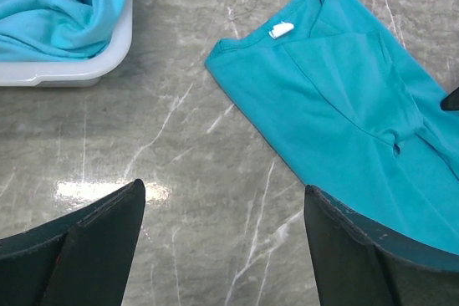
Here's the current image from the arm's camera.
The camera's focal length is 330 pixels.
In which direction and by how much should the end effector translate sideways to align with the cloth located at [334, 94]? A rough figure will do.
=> Right by 119 millimetres.
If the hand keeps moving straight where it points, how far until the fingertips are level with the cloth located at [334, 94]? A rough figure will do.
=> 217 millimetres.
